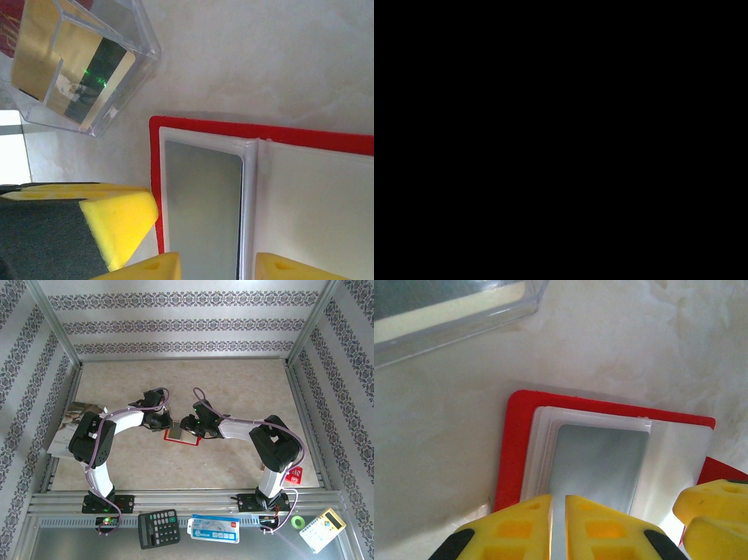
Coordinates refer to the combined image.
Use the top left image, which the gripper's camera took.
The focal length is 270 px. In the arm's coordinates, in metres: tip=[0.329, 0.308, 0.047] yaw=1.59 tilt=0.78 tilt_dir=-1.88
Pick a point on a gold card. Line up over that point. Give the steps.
Gold card: pixel (37, 61)
Going straight down, the gripper lands at: (263, 237)
Error right in the picture ≈ -0.138 m
Error up in the picture ≈ 0.082 m
Picture right, in the arm's axes = (cos(yaw), sin(yaw)) = (cos(1.59), sin(1.59)) = (-0.019, 1.000)
Picture up, in the arm's axes = (-sin(yaw), cos(yaw)) = (-1.000, -0.019)
Move = error right · picture right + error up · picture up = -0.138 · (-0.019, 1.000) + 0.082 · (-1.000, -0.019) = (-0.079, -0.140) m
Goal = tip + move = (0.329, 0.308) + (-0.079, -0.140) = (0.250, 0.168) m
Length of the move = √((-0.079)² + (-0.140)²) = 0.161 m
Lined up already (within 0.02 m)? 0.161 ≥ 0.02, so no
